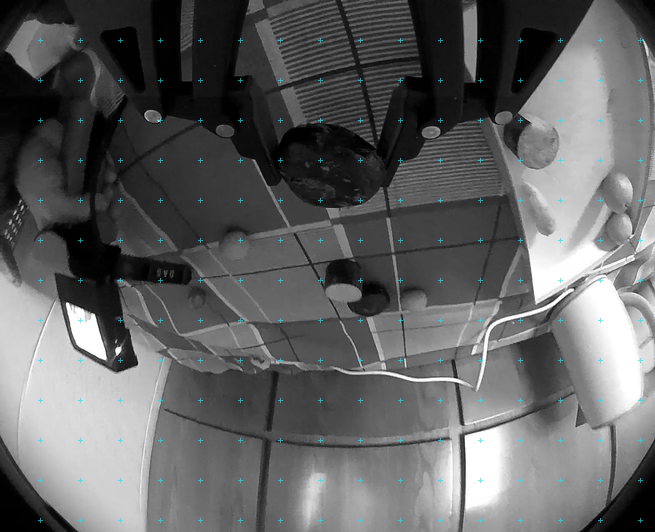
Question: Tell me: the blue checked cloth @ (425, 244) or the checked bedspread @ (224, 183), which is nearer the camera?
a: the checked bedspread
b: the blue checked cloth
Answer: a

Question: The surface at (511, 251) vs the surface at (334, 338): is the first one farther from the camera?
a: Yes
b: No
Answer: b

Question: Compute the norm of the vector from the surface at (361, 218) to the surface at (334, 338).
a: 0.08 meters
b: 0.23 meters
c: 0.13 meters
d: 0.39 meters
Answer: b

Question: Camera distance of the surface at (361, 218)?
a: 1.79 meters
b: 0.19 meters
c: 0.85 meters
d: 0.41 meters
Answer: b

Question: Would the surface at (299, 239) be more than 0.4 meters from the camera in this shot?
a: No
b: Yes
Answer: a

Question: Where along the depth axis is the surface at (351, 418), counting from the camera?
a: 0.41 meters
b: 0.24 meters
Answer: a

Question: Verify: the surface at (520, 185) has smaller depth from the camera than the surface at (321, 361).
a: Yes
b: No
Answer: a

